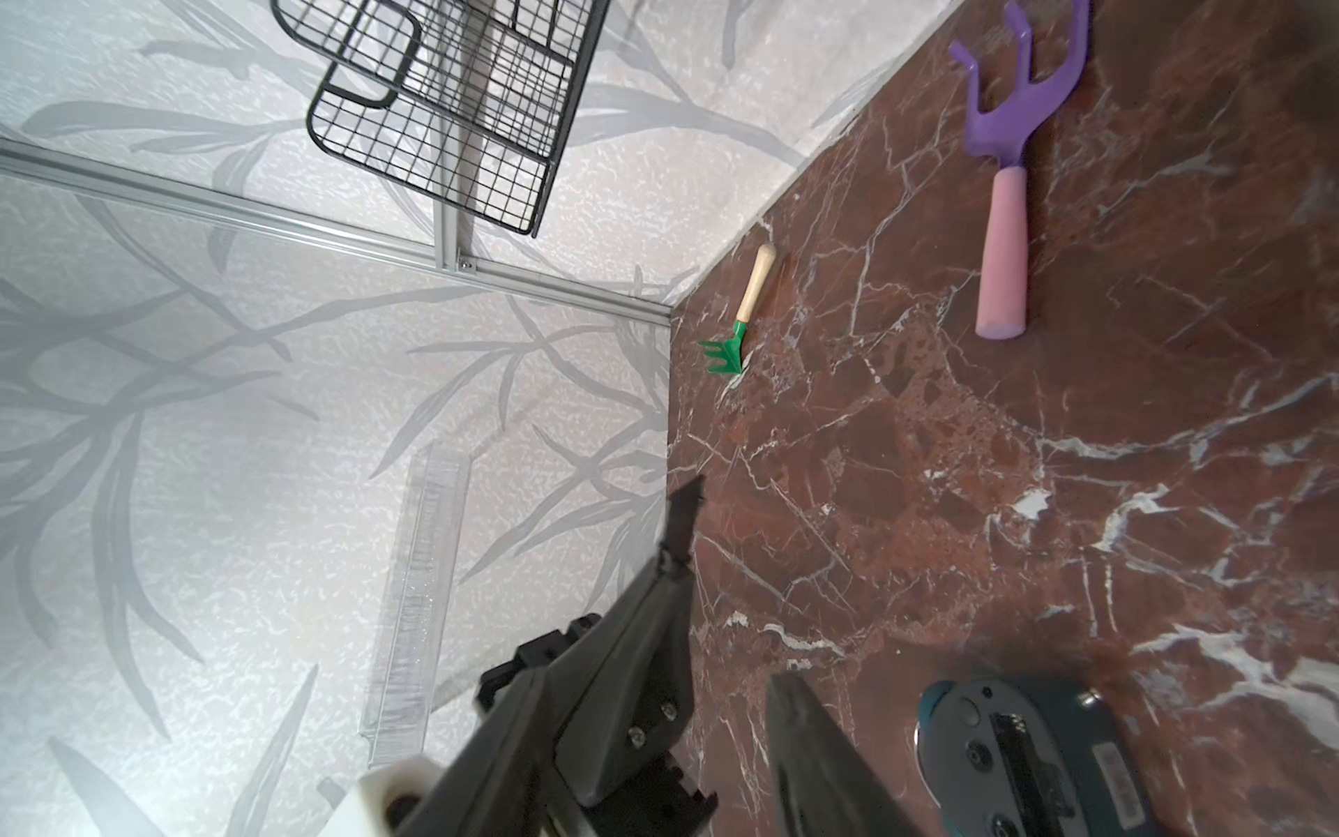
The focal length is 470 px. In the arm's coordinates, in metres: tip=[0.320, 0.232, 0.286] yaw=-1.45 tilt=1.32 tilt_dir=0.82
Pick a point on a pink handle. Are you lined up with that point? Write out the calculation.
Pink handle: pixel (1001, 306)
Going straight down, the gripper lands at: (1299, 661)
Gap right in the picture ~ -0.053 m
Gap up in the picture ~ 0.183 m
Picture right, in the arm's axes = (cos(yaw), sin(yaw)) = (cos(-1.45), sin(-1.45)) = (0.121, -0.993)
Picture up, in the arm's axes = (-sin(yaw), cos(yaw)) = (0.993, 0.121)
Move = gap right * picture right + gap up * picture up = -0.053 * (0.121, -0.993) + 0.183 * (0.993, 0.121) = (0.175, 0.075) m
Goal = tip + move = (0.320, 0.232) + (0.175, 0.075) = (0.495, 0.307) m
Length of the move = sqrt(0.175**2 + 0.075**2) = 0.190 m
Lined up (within 0.02 m)? 0.190 >= 0.02, so no
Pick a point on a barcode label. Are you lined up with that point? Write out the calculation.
Barcode label: pixel (1109, 754)
Going straight down, the gripper lands at: (1299, 661)
Gap right in the picture ~ -0.066 m
Gap up in the picture ~ -0.042 m
Picture right, in the arm's axes = (cos(yaw), sin(yaw)) = (cos(-1.45), sin(-1.45)) = (0.121, -0.993)
Picture up, in the arm's axes = (-sin(yaw), cos(yaw)) = (0.993, 0.121)
Move = gap right * picture right + gap up * picture up = -0.066 * (0.121, -0.993) + (-0.042) * (0.993, 0.121) = (-0.050, 0.060) m
Goal = tip + move = (0.320, 0.232) + (-0.050, 0.060) = (0.270, 0.292) m
Length of the move = sqrt((-0.050)**2 + 0.060**2) = 0.078 m
Lined up (within 0.02 m)? 0.078 >= 0.02, so no
